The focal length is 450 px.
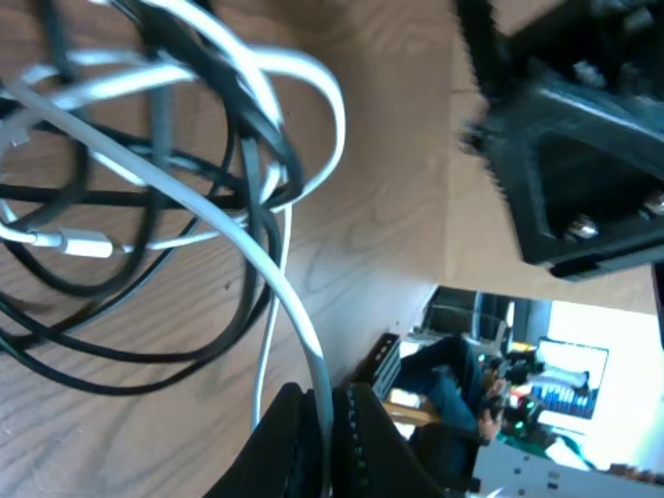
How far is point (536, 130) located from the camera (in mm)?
109

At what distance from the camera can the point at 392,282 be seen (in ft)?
2.216

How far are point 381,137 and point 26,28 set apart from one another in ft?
1.388

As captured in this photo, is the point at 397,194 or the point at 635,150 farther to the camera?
the point at 397,194

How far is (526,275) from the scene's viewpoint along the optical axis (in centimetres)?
91.3

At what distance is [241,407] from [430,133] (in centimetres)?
56.5

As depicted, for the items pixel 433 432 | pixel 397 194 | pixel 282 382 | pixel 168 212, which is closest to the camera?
pixel 168 212

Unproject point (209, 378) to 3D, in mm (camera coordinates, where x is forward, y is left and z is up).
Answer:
(319, 87, -92)

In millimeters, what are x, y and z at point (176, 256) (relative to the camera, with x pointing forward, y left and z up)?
(277, 96, -5)

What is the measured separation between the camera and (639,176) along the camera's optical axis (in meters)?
0.122

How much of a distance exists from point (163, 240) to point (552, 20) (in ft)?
0.723

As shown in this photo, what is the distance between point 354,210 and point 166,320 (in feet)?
0.942

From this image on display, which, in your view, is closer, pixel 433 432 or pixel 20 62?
pixel 20 62

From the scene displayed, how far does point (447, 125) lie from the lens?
857mm

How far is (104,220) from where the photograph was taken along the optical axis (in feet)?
0.750

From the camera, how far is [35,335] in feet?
0.665

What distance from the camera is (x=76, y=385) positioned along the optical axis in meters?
0.223
